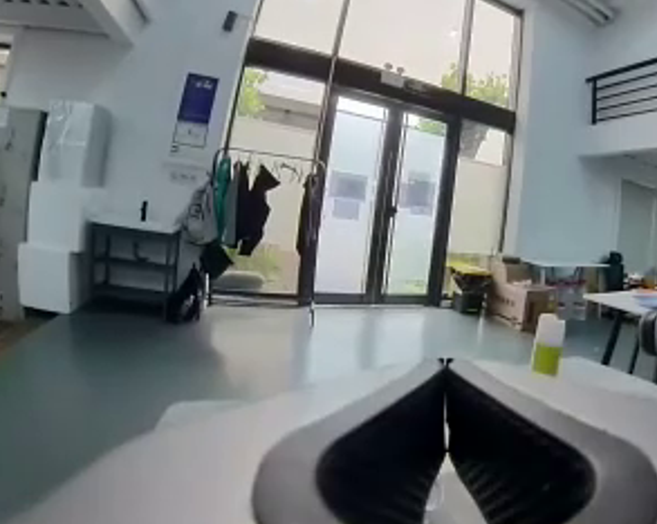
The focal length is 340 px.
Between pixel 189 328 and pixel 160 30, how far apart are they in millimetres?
2633

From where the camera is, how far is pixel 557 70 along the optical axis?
3456 mm

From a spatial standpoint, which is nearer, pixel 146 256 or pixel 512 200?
pixel 146 256

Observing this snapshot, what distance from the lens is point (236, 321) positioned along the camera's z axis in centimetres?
316.8

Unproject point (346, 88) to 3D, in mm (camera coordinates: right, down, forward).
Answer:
(115, -1860, 3396)

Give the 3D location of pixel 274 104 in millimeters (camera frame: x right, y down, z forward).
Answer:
(-623, -1597, 3366)

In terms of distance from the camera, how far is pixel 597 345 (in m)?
2.681

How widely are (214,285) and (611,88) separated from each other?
5.694 metres

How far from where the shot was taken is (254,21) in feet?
9.968

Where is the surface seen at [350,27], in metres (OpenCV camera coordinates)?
(0.108, -2.609, 3.295)

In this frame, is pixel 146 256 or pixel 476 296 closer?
pixel 146 256

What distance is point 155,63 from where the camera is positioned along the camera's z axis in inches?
110.34

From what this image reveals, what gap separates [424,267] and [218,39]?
3.290 m

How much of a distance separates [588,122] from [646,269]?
3024mm

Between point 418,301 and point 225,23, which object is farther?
point 418,301

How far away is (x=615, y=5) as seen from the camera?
113.43 inches

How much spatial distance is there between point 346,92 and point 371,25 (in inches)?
35.96

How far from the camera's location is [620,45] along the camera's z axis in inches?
116.09

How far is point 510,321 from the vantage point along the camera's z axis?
11.214 ft

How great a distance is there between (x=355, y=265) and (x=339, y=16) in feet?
9.280

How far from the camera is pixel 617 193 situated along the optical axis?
3.970 meters
